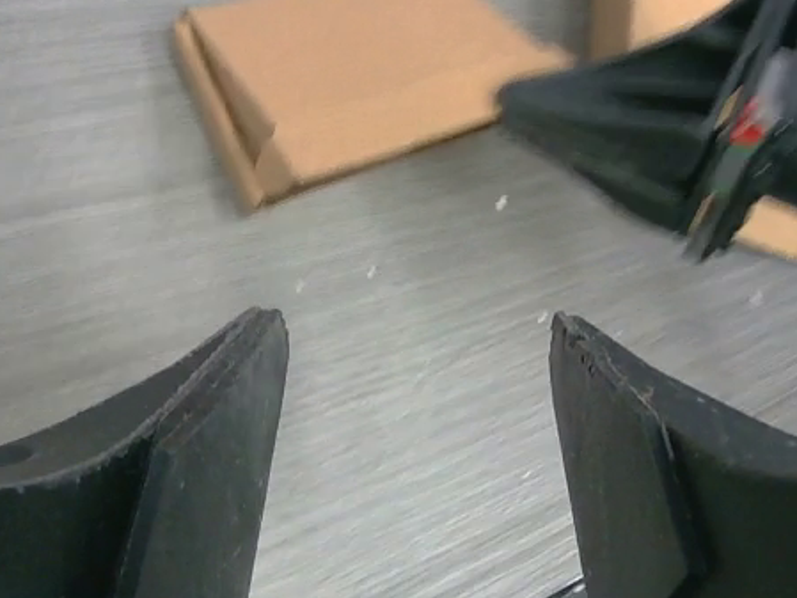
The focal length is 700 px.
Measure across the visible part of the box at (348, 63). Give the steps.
Physical size: about 13.3 cm
Opposite edges: (203, 115), (496, 11)
Size in pixels = sqrt((496 - 203)^2 + (115 - 11)^2) = 311 px
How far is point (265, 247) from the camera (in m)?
0.300
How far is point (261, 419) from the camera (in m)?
0.128
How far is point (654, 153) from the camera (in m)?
0.242
